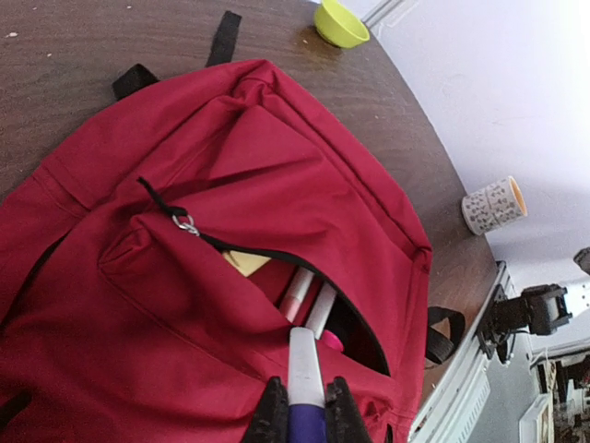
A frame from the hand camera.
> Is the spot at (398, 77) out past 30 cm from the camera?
yes
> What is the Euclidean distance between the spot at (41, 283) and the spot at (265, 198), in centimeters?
around 15 cm
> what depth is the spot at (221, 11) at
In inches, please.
around 14 in
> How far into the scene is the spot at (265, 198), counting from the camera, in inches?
around 8 in
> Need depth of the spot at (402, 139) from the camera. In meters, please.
around 0.51 m
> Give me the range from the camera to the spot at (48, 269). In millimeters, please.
around 130 mm
